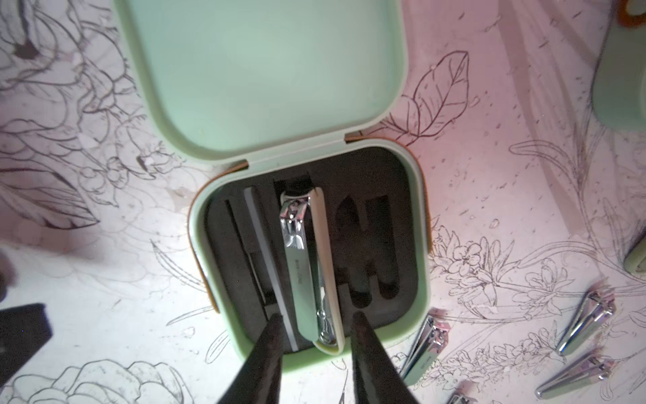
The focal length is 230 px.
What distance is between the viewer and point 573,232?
151mm

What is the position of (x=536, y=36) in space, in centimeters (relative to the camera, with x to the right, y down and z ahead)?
(11.2, -7.7, 11.5)

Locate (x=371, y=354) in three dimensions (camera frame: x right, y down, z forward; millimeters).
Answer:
(17, 46, 72)

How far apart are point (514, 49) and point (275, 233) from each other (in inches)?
5.85

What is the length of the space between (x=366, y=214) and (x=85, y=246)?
0.462 ft

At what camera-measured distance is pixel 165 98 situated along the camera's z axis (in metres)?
0.10

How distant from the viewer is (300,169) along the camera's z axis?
0.10m

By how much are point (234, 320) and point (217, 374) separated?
5.4 cm

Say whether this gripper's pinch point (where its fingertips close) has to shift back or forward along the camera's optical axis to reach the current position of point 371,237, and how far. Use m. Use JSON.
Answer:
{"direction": "forward", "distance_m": 0.023}

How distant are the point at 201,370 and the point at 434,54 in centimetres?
21.0

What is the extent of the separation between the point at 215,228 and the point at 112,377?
0.12 meters

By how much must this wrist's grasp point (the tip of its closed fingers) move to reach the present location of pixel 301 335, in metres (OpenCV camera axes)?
(-0.009, 0.019, 0.028)

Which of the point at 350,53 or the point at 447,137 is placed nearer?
the point at 350,53

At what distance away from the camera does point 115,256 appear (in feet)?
0.38

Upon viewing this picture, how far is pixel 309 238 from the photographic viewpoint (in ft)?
0.34

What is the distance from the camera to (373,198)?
11.2 centimetres

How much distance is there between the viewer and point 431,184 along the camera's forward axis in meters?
0.13

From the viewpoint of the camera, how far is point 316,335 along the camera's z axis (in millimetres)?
118

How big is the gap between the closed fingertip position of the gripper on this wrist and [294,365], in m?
0.05

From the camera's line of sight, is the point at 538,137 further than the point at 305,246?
Yes

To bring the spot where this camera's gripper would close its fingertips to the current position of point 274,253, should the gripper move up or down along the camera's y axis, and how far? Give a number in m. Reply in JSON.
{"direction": "up", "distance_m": 0.025}

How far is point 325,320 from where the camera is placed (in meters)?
0.12

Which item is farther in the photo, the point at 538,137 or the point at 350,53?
the point at 538,137

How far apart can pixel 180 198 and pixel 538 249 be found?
0.724ft

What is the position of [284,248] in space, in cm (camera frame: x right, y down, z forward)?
(-1.6, 2.3, 11.0)
